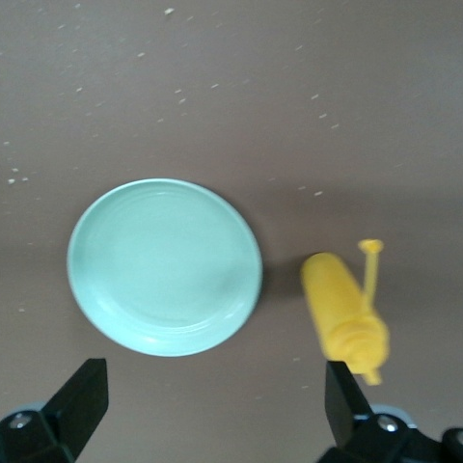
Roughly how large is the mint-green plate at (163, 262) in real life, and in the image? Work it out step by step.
Actual size: about 19.9 cm
Opposite edges: (68, 267), (260, 267)
Apparent size = 260 - 68 = 192 px
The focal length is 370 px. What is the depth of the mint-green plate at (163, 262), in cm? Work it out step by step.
Distance = focal length * actual size / apparent size = 370 * 19.9 / 192 = 38.3 cm
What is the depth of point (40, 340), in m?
0.44
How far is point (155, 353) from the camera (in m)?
0.41
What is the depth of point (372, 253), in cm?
40.7
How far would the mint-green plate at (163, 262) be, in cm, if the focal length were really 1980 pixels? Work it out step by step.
Distance = focal length * actual size / apparent size = 1980 * 19.9 / 192 = 205.2 cm
